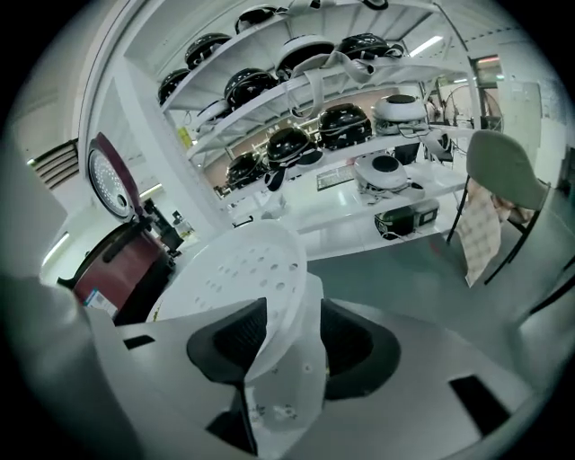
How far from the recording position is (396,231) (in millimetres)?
1024

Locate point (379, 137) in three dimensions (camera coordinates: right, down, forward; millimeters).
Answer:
(537, -598, 633)

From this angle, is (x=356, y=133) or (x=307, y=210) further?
(x=307, y=210)

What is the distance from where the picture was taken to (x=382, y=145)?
583 mm

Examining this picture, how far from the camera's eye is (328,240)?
1.423 meters

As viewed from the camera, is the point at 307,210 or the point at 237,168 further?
the point at 307,210

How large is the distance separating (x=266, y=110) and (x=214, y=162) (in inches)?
271.70

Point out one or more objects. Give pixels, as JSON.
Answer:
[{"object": "steamer tray", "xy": [237, 269]}]

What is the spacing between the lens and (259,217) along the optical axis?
1404 millimetres

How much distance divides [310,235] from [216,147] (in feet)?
4.379

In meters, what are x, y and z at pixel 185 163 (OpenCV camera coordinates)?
(-0.751, -0.516, 0.759)

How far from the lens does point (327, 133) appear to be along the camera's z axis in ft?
2.271

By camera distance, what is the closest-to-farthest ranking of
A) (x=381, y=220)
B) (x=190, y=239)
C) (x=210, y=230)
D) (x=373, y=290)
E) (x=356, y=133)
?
(x=356, y=133) < (x=373, y=290) < (x=210, y=230) < (x=381, y=220) < (x=190, y=239)

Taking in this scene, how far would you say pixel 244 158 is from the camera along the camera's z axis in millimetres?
958

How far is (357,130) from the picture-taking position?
0.587m

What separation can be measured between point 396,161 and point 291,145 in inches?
28.47

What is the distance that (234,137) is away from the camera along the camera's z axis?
103.3 centimetres

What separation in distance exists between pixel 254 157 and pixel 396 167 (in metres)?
1.057
